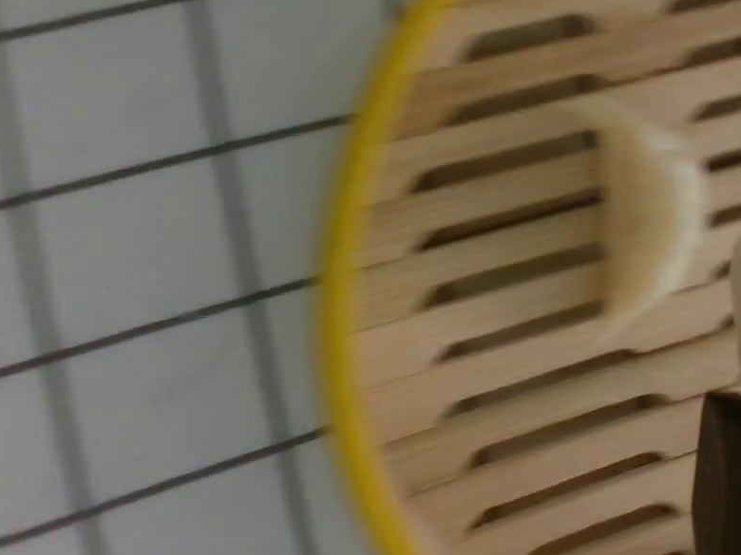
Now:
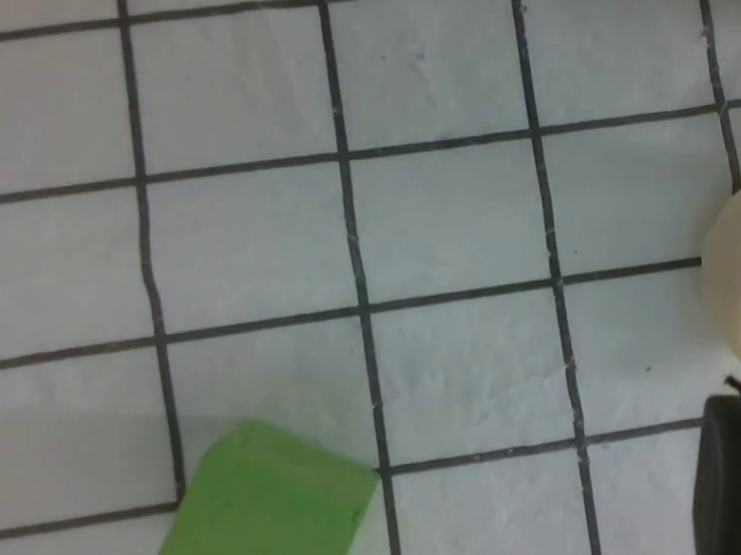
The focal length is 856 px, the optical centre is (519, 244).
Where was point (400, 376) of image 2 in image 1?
out of view
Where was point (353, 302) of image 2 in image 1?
out of view
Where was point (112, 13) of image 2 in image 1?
out of view
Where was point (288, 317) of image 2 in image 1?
out of view
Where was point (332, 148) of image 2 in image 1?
out of view
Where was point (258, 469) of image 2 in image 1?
out of view
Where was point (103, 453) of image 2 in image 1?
out of view
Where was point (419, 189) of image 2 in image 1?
out of view
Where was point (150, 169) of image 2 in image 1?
out of view
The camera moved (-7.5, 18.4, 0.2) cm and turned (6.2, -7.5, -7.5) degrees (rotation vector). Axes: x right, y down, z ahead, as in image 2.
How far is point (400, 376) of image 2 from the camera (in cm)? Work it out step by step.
In image 1: out of view, so can't triangulate
Depth by eye ≈ 21.1 cm
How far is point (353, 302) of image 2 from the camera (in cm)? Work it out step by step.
In image 1: out of view, so can't triangulate
Depth by eye ≈ 21.2 cm
